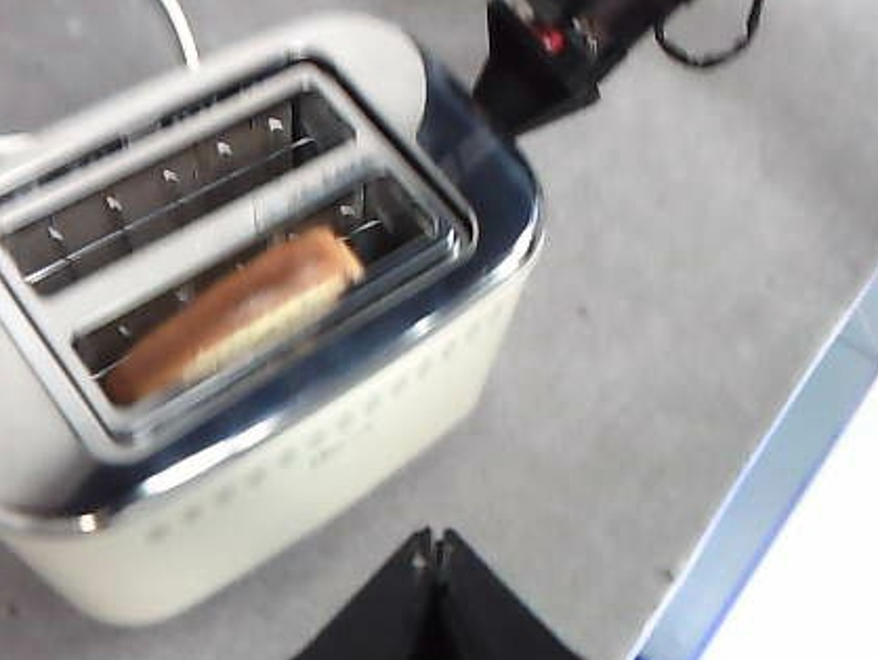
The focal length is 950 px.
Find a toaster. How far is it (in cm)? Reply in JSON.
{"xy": [9, 289], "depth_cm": 33.7}
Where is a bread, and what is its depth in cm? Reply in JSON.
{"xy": [295, 282], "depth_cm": 32.7}
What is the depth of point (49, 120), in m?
0.586
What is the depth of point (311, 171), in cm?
37.9
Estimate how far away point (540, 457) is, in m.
0.528
